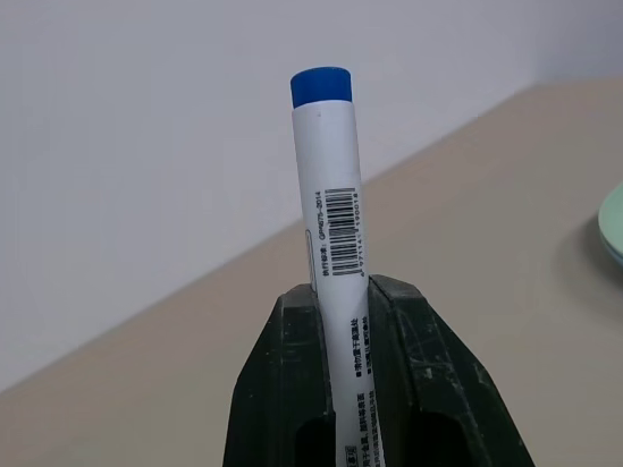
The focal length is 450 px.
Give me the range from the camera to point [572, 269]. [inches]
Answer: Roughly 14.7 in
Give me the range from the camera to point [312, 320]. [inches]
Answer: Roughly 3.0 in
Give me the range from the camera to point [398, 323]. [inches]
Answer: Roughly 2.9 in
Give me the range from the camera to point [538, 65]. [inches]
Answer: Roughly 33.8 in
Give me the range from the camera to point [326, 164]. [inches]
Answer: Roughly 3.6 in
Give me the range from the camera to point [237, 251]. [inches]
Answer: Roughly 25.5 in
